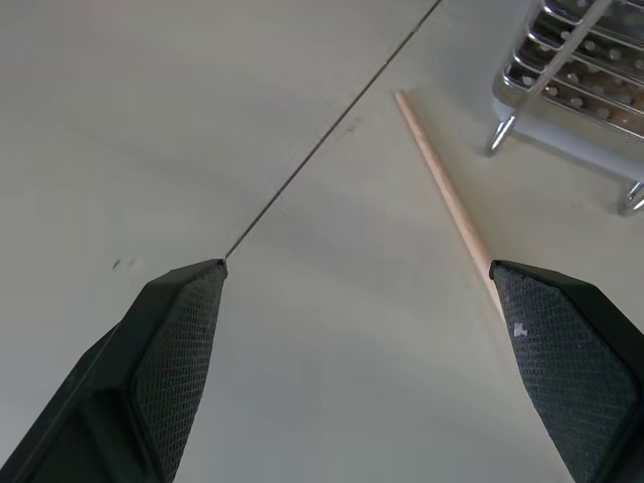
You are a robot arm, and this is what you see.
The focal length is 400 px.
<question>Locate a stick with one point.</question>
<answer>443,186</answer>
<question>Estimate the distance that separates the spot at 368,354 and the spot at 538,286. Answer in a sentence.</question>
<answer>Taking depth into account, the spot at 368,354 and the spot at 538,286 are 7.7 cm apart.</answer>
